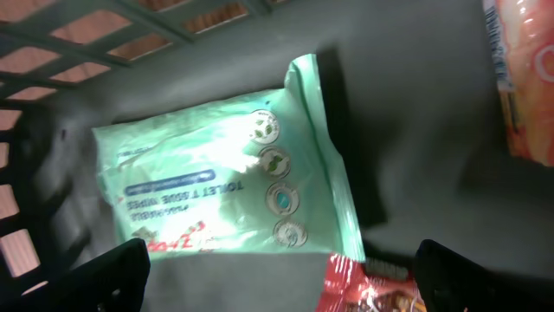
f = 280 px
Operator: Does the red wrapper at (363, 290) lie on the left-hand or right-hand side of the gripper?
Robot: Right
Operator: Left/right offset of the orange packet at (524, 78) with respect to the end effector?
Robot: Right by 79 millimetres
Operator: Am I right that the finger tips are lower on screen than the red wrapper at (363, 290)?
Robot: No
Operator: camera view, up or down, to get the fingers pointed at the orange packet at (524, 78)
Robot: Up
